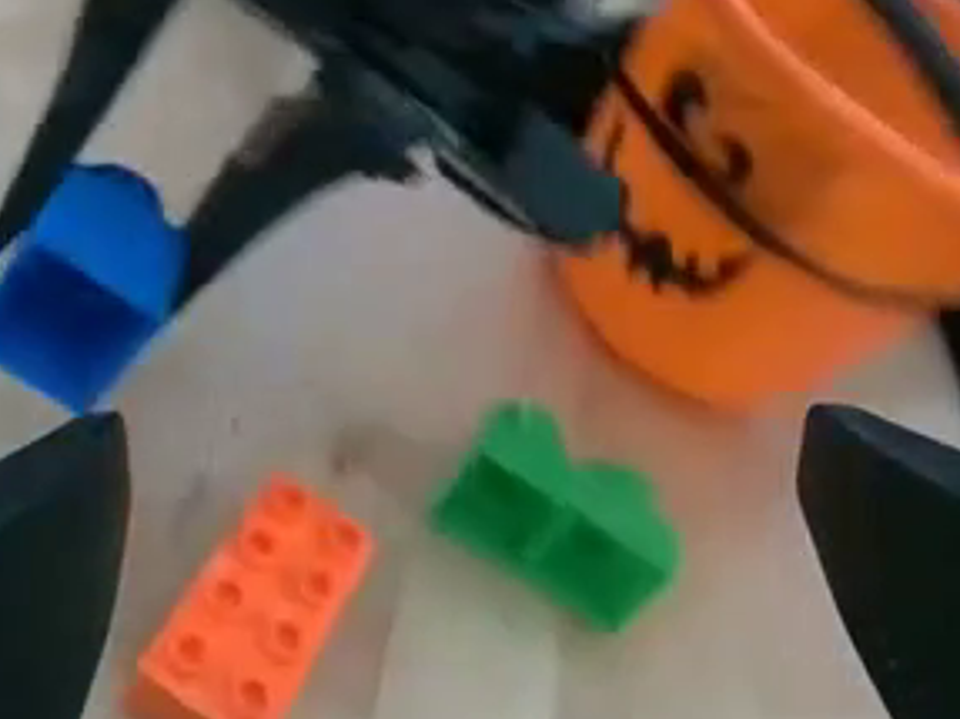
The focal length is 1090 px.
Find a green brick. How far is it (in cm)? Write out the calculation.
Position in the image: (556, 516)
Edges: (470, 456), (669, 580)
Apparent span = √((669 − 470)² + (580 − 456)²) = 234 px
Real span ≈ 6.1 cm
Distance from the camera = focal length × real span ÷ apparent span = 1090 × 6.1 ÷ 234 = 28.4 cm
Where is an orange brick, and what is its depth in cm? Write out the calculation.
Position in the image: (229, 660)
Edges: (192, 587), (309, 665)
Apparent span = √((309 − 192)² + (665 − 587)²) = 141 px
Real span ≈ 3.1 cm
Distance from the camera = focal length × real span ÷ apparent span = 1090 × 3.1 ÷ 141 = 24.0 cm
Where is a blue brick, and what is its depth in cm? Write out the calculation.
Position in the image: (71, 312)
Edges: (22, 241), (155, 330)
Apparent span = √((155 − 22)² + (330 − 241)²) = 160 px
Real span ≈ 3.2 cm
Distance from the camera = focal length × real span ÷ apparent span = 1090 × 3.2 ÷ 160 = 21.8 cm
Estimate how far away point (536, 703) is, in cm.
27.9
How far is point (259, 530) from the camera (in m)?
0.253
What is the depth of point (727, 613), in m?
0.326
